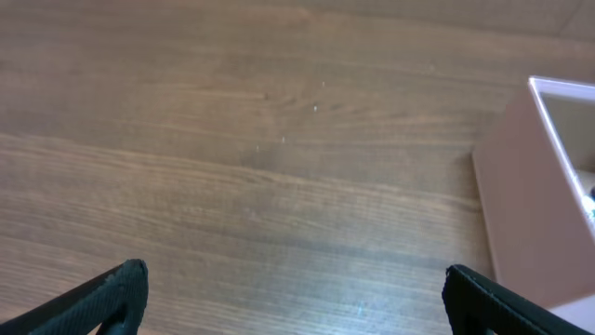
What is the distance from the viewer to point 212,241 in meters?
0.27

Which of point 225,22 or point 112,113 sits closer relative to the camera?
point 112,113

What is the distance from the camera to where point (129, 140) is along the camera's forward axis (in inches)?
13.35

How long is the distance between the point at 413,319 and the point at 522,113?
201mm

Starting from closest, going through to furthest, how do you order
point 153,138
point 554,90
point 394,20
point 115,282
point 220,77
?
point 115,282 → point 554,90 → point 153,138 → point 220,77 → point 394,20

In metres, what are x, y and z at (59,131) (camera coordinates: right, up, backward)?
(-0.275, 0.042, -0.342)

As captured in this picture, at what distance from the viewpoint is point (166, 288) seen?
244mm

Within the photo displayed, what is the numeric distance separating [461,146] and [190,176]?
1.016 feet

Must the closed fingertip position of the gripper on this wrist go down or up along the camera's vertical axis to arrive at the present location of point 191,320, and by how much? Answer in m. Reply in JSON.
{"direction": "down", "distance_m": 0.083}

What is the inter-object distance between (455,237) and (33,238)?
383mm

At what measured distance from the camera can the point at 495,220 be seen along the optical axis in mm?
276

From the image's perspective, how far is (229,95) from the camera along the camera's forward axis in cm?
39.2

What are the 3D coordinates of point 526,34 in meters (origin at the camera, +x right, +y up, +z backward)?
(0.400, 0.234, -0.524)

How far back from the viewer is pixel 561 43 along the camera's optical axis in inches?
20.16

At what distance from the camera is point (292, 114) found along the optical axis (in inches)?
14.76

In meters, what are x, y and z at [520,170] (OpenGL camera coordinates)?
(0.188, -0.002, -0.254)

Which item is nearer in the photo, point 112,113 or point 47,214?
point 47,214

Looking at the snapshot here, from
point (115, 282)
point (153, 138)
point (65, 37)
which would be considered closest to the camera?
point (115, 282)

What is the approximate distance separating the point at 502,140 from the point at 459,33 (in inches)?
12.40

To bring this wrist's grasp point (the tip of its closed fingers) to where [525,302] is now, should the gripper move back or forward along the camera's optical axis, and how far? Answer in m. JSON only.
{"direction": "back", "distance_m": 0.027}

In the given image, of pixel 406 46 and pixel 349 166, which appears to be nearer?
pixel 349 166

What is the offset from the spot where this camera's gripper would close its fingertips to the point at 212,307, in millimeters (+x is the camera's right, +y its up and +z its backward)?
(-67, -76, -142)

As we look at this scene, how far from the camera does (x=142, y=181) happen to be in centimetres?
30.6

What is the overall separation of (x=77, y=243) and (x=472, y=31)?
64.1cm

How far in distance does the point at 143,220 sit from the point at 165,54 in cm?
27.5

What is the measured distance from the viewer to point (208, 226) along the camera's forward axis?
280 millimetres

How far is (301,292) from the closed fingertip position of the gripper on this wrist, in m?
0.17
